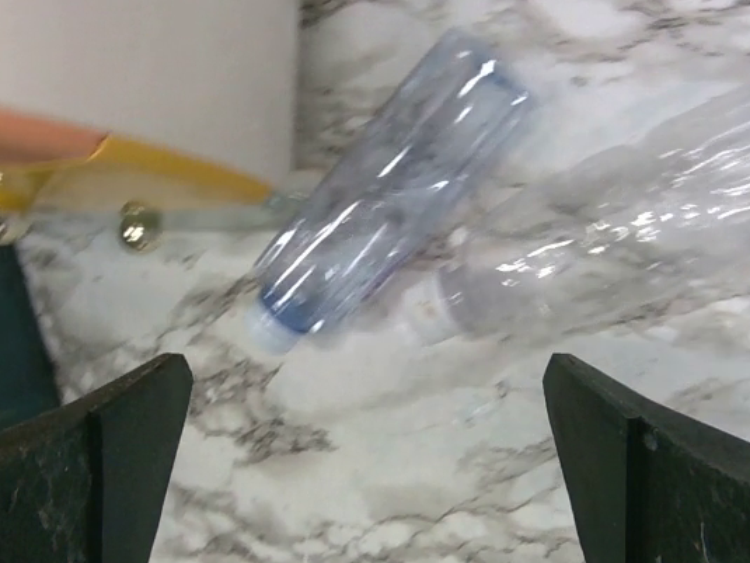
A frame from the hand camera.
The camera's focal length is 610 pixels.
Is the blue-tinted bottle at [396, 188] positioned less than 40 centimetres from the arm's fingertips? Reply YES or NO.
YES
